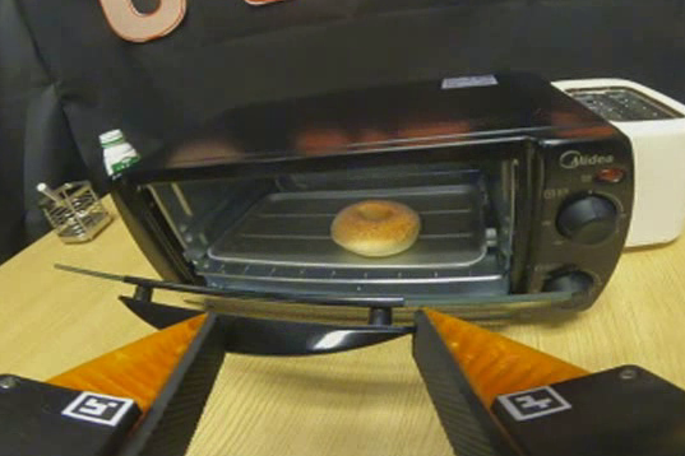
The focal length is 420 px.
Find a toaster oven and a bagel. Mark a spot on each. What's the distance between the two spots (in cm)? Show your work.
Toaster oven: pixel (490, 154), depth ~ 24.2 cm
Bagel: pixel (376, 224), depth ~ 37.4 cm
Offset across the image ~ 8.4 cm
Depth offset = 37.4 - 24.2 = 13.2 cm
Straight-line distance = sqrt(offset across the image**2 + depth offset**2) = sqrt(8.4**2 + 13.2**2) = 15.6 cm
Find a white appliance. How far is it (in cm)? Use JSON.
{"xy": [666, 129], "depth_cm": 28.1}
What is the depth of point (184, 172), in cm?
31.8
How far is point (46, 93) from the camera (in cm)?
119.6
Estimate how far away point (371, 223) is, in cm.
37.7
